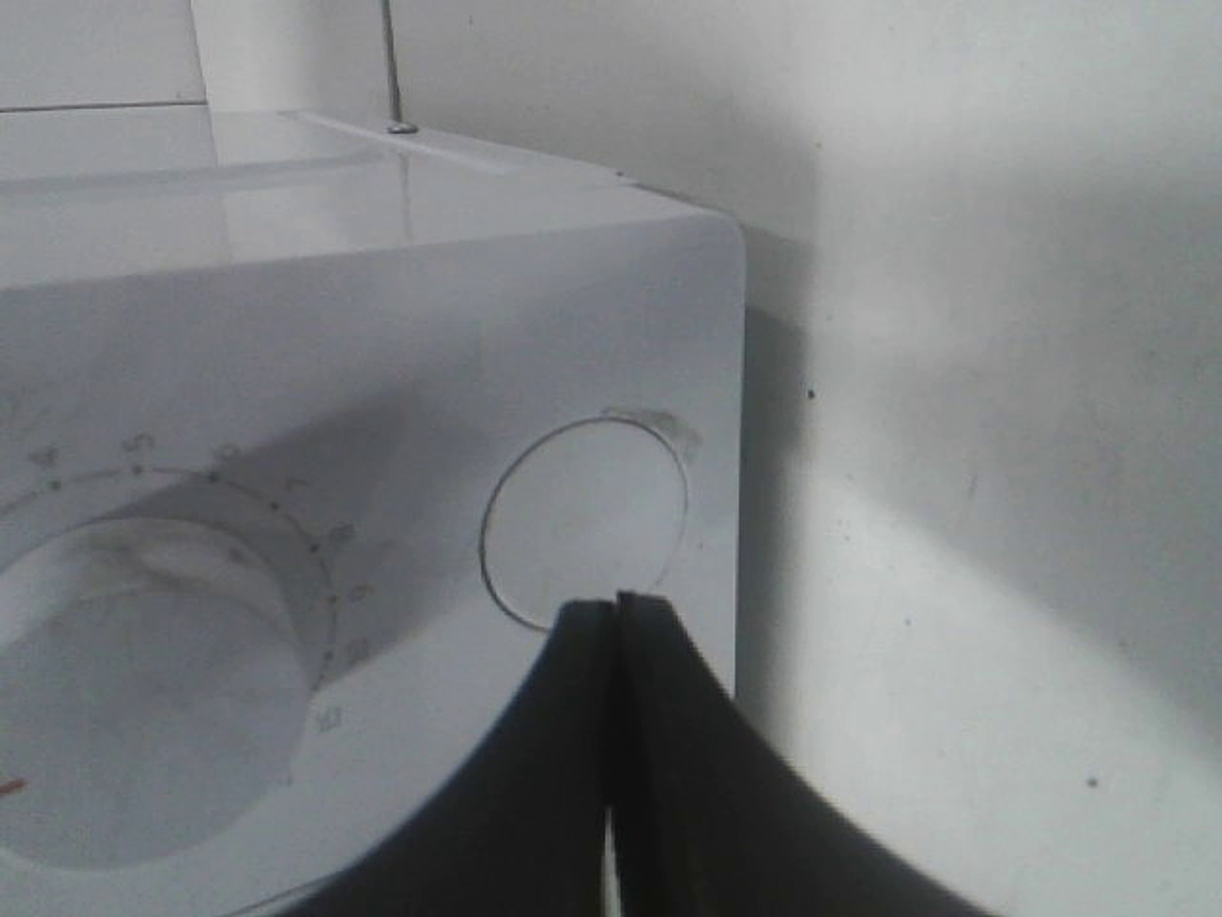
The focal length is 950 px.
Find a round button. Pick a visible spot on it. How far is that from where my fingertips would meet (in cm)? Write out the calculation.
Where the fingertips would meet: pixel (612, 669), depth: about 12.0 cm
Round button: pixel (583, 524), depth: about 14.9 cm
Forward = object depth - fingertip depth = 14.9 - 12.0 = 2.9 cm
Right of the fingertips: about -0.4 cm
Down from the fingertips: about -1.5 cm
Total distance = sqrt(forward^2 + right^2 + down^2) = sqrt(2.9^2 + (-0.4)^2 + (-1.5)^2) = 3.3 cm
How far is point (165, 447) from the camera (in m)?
0.12
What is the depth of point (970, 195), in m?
0.13
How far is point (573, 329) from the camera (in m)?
0.14
